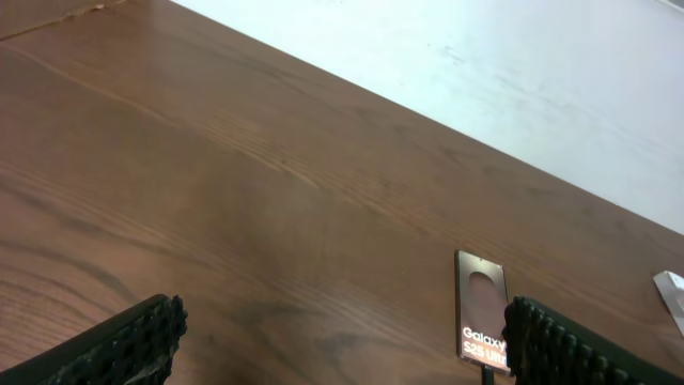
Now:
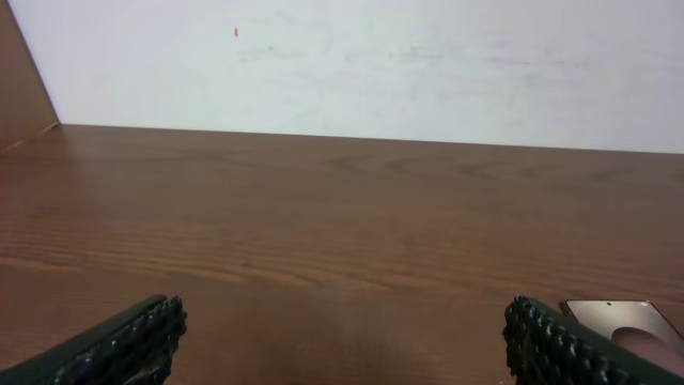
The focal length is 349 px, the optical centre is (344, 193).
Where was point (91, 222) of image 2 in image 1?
[183, 96]
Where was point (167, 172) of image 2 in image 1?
[235, 73]
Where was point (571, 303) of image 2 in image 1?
[460, 252]
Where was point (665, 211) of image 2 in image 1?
[555, 227]
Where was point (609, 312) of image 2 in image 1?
[477, 263]
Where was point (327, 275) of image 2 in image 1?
[330, 187]
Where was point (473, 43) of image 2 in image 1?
[492, 60]
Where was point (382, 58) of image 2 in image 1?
[421, 44]
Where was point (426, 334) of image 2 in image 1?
[375, 238]
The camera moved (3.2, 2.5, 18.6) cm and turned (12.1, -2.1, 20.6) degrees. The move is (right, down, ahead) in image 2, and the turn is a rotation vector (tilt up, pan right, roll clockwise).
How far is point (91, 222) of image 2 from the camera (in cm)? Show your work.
Same point in image 1: (183, 96)
Lens distortion: small
Corrected for the turn = (183, 96) rotated by (-12.1, 2.1, -20.6) degrees = (191, 229)
Parallax in x = 191 - 91 = 100 px
Pixels from centre = 191 - 344 = -153 px
Depth = (focal length * move right - pixels from centre * move ahead) / parallax = (349 * 3.2 - (-153) * 18.6) / 100 = (1116.8 - (-2845.8)) / 100 = 3962.6 / 100 = 39.6 cm
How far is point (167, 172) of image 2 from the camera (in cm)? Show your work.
Same point in image 1: (235, 73)
Lens distortion: small
Corrected for the turn = (235, 73) rotated by (-12.1, 2.1, -20.6) degrees = (232, 191)
Parallax in x = 232 - 167 = 65 px
Pixels from centre = 232 - 344 = -112 px
Depth = (focal length * move right - pixels from centre * move ahead) / parallax = (349 * 3.2 - (-112) * 18.6) / 65 = (1116.8 - (-2083.2)) / 65 = 3200 / 65 = 49.2 cm
